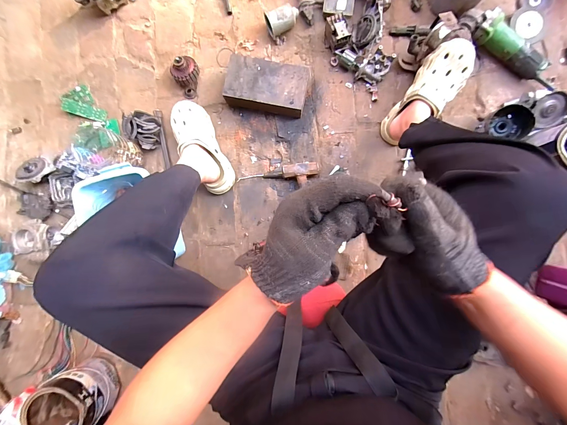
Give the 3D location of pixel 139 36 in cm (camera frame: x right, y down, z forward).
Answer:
(-41.9, -51.3, 75.9)

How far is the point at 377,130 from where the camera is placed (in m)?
0.740

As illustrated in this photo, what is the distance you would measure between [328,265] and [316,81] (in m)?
0.686

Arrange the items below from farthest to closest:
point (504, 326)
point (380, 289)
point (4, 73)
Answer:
point (4, 73)
point (380, 289)
point (504, 326)

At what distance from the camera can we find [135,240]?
1.365 feet

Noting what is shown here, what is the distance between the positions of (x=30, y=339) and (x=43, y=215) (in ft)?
1.284

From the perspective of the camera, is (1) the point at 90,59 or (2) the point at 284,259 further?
(1) the point at 90,59

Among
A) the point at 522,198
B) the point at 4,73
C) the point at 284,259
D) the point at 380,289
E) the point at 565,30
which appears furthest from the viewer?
the point at 4,73

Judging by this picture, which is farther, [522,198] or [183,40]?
[183,40]

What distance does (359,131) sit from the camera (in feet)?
2.468

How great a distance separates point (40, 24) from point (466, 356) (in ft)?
4.295

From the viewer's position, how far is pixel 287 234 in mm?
208

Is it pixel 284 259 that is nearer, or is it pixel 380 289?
pixel 284 259

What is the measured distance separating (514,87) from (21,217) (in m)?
1.484

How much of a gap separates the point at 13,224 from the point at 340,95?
42.01 inches

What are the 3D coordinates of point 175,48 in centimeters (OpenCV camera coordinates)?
(-31.4, -47.5, 75.7)

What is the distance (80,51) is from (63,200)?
44.3 centimetres

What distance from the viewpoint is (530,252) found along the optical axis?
12.30 inches

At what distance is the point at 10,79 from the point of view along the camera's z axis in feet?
2.580

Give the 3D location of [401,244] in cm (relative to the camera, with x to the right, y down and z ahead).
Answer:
(10.1, 2.7, 22.3)

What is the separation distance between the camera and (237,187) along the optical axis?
77.3 cm

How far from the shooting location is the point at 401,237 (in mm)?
221

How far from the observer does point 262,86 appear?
0.699m
